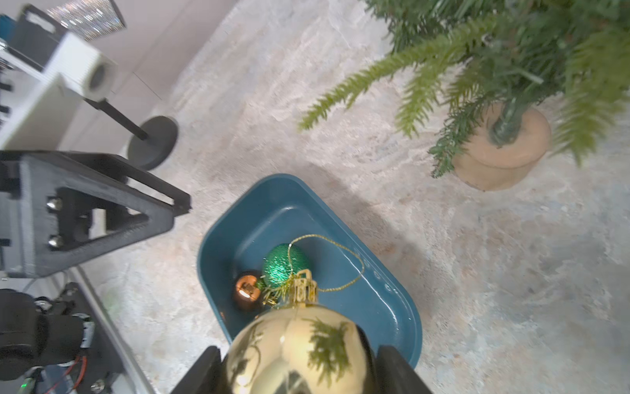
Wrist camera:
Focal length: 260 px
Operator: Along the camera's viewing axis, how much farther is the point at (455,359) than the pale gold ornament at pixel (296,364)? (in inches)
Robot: 7.4in
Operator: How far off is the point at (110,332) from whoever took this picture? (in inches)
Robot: 15.3in
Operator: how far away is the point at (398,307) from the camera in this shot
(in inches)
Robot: 11.4in
